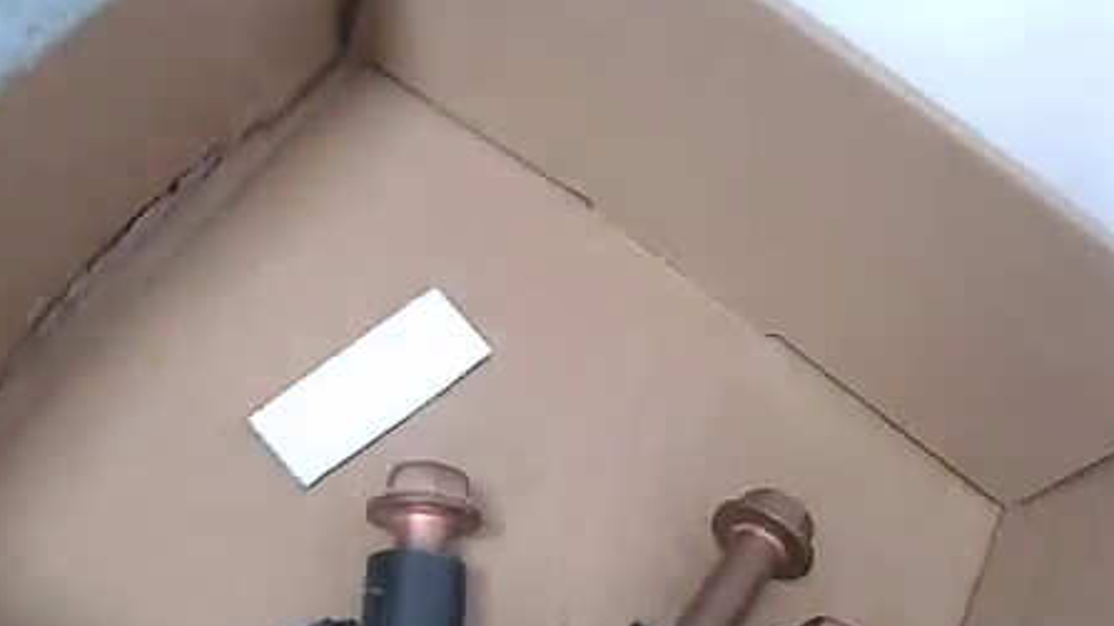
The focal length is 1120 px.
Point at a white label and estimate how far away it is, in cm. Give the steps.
Location: (372, 387)
Endpoints: (344, 349), (397, 425)
Size in the image = √((397 - 344)² + (425 - 349)²) = 93 px
True size ≈ 1.8 cm
Distance = focal length · true size / size in the image = 1120 · 1.8 / 93 = 21.7 cm
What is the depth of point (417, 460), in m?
0.215
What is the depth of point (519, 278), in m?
0.238
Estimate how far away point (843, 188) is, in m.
0.213
